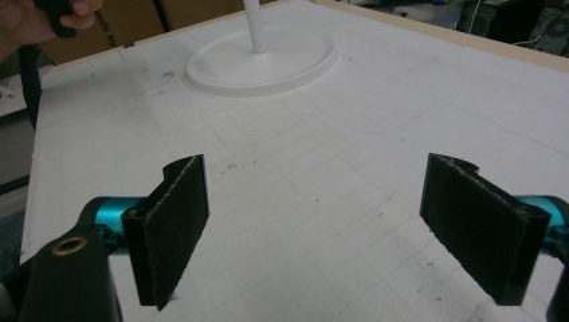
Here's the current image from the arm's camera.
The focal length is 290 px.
**Question:** What's the depth of the spot at pixel (196,205) in this frame?
**Answer:** Roughly 92 millimetres.

**Question:** What's the camera depth reading for the spot at pixel (419,277)?
**Answer:** Roughly 157 millimetres.

**Question:** Please determine how far apart the spot at pixel (146,293) and the spot at pixel (77,42) are.
**Answer:** Roughly 2009 millimetres.

